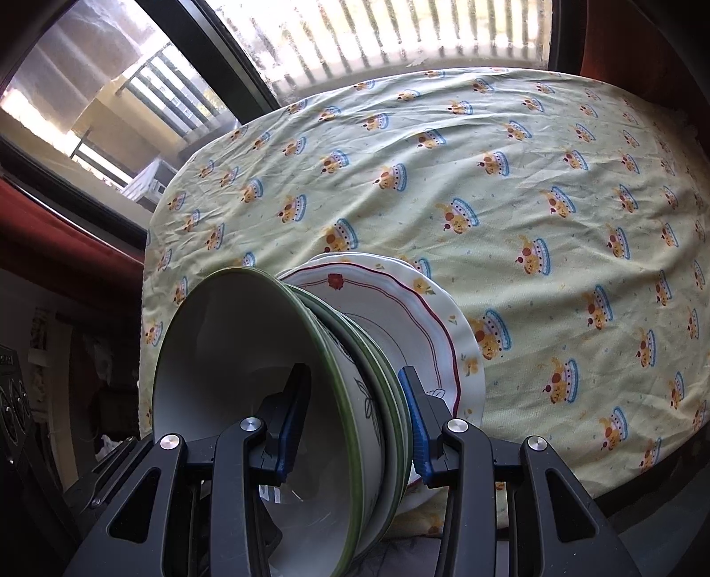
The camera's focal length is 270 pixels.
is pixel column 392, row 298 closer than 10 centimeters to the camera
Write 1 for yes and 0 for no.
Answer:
0
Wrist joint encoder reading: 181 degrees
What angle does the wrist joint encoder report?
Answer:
181 degrees
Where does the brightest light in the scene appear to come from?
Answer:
It comes from the windows at the top of the image.
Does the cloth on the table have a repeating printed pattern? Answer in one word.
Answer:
Yes
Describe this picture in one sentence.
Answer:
A black gripper with blue pads is at a stack of green-rimmed bowls beside white patterned plates, on a table with a pale yellow printed cloth near a window.
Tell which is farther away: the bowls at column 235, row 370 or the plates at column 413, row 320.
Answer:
plates
